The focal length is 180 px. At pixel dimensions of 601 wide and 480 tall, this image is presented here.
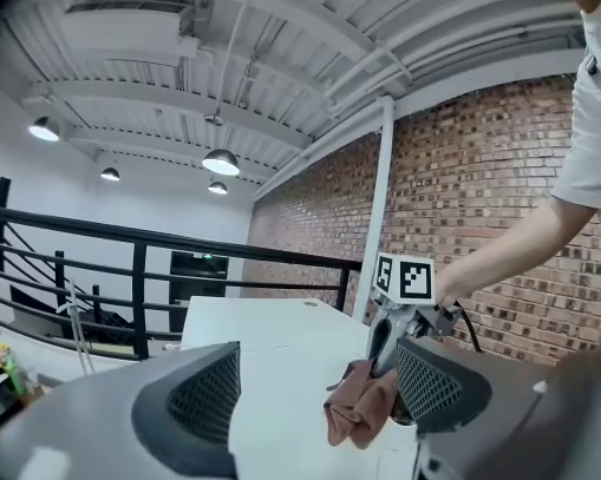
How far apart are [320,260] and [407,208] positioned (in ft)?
2.593

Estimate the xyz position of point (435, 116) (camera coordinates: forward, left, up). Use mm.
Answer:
(1073, -1052, 1046)

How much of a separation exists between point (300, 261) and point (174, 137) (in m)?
4.428

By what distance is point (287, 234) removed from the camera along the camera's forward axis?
3190mm

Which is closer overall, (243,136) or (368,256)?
(368,256)

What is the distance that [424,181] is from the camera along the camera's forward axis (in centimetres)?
113.1

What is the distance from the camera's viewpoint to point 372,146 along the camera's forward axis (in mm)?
1690

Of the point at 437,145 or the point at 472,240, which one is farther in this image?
the point at 437,145

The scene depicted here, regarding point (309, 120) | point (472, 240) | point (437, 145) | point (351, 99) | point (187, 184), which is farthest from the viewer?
point (187, 184)

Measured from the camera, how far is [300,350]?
0.400 meters

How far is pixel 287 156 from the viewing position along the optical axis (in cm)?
396.5

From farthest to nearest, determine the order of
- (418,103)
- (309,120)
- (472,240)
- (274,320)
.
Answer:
(309,120) → (418,103) → (472,240) → (274,320)

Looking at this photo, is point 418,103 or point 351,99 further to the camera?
point 351,99

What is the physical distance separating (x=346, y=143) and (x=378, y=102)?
700mm

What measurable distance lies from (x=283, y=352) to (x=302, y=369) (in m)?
0.078

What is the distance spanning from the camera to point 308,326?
0.561m

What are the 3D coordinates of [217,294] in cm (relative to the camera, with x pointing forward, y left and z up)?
(585.7, 291.7, -184.6)

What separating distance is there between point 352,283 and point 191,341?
1480 millimetres

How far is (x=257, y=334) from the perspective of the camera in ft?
1.506

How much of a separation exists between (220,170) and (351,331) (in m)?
2.603

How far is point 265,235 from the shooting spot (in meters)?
4.430

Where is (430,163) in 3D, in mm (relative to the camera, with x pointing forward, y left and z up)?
(1101, -955, 603)

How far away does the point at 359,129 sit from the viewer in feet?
6.213
